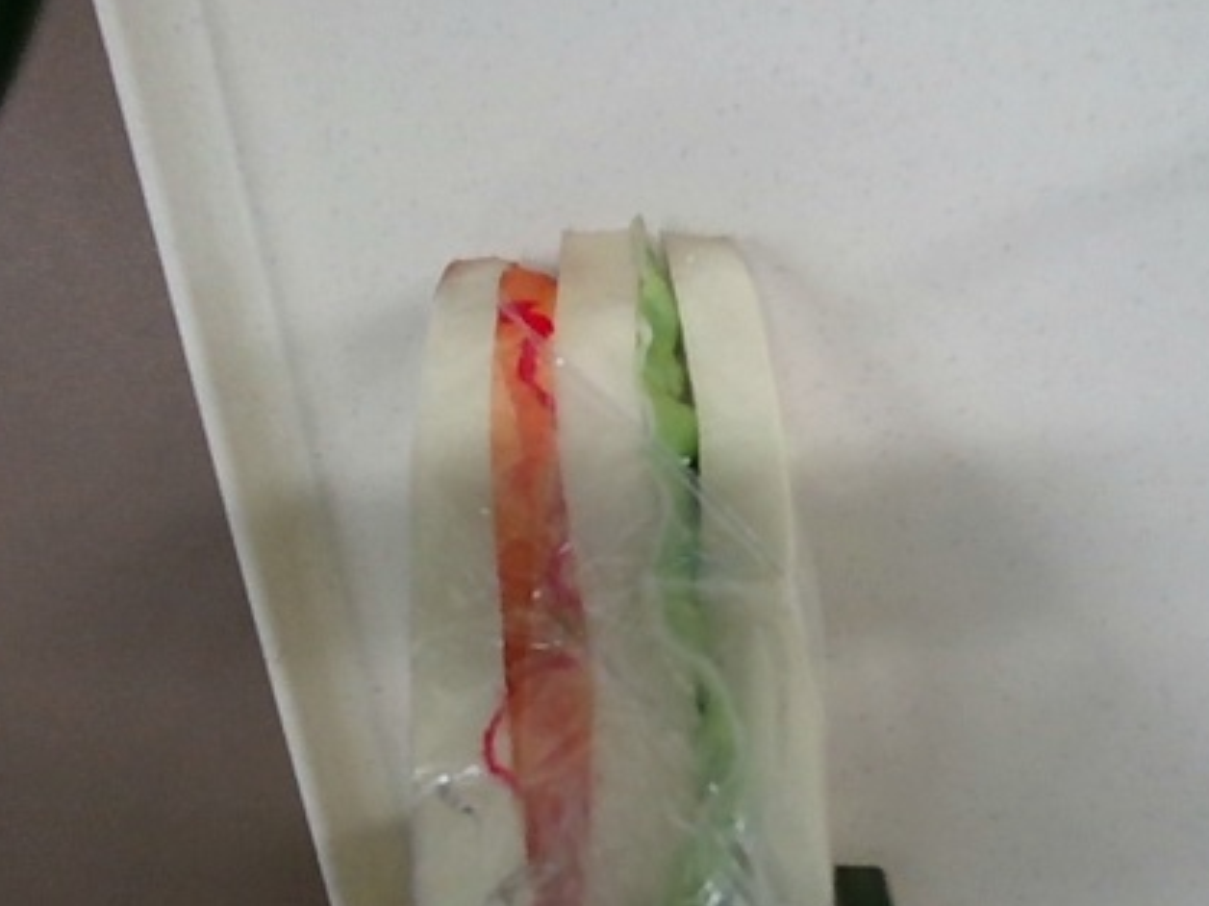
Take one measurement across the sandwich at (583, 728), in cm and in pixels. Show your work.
Real size ≈ 4.7 cm
Endpoints: (411, 728), (820, 728)
Size in the image = 820 − 411 = 409 px
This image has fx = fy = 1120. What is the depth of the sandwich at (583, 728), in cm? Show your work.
Depth = focal length × real size / size in the image = 1120 × 4.7 / 409 = 12.9 cm
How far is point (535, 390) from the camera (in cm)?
14.3
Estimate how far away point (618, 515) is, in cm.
13.5
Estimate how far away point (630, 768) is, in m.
0.123
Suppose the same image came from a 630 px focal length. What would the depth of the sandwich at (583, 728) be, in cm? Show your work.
Depth = focal length × real size / size in the image = 630 × 4.7 / 409 = 7.2 cm
